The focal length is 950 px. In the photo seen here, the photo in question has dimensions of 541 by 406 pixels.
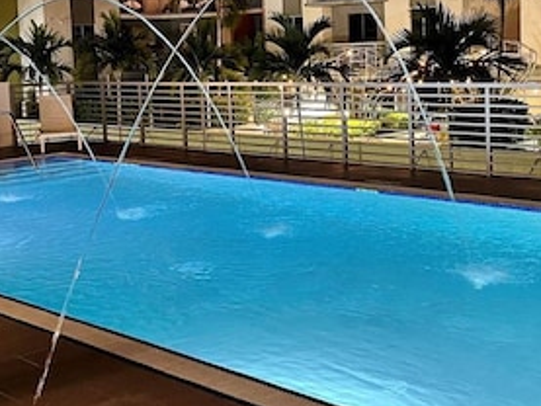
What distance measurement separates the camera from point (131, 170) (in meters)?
13.9

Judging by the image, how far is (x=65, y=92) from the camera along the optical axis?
66.3 ft

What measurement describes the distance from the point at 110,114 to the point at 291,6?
14.5m

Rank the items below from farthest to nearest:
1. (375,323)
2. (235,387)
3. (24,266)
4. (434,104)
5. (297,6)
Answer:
(297,6), (434,104), (24,266), (375,323), (235,387)

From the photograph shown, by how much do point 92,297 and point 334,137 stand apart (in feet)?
21.1

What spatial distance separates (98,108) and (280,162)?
7.40 m

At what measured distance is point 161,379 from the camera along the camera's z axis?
4933mm

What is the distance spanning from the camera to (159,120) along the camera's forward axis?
55.3 feet

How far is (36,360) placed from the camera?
5363 millimetres

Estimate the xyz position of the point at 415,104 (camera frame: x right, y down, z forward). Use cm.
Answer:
(196, -134, 1273)

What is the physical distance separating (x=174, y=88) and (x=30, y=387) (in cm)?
1157

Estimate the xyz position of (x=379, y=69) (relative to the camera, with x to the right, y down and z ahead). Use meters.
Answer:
(2.81, -3.43, 24.09)

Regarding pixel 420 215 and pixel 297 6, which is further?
pixel 297 6

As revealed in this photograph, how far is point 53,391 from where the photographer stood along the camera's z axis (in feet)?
16.0

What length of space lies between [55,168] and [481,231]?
7485mm

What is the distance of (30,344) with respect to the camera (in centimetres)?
565

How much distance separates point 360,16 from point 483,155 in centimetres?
1868

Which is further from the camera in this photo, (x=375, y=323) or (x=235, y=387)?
(x=375, y=323)

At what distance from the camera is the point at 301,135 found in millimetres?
13662

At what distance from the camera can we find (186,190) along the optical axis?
1228cm

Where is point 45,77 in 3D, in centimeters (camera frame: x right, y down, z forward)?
(-531, -300, 2268)

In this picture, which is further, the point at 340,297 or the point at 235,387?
the point at 340,297

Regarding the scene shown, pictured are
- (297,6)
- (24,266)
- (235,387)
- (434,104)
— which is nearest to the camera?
(235,387)
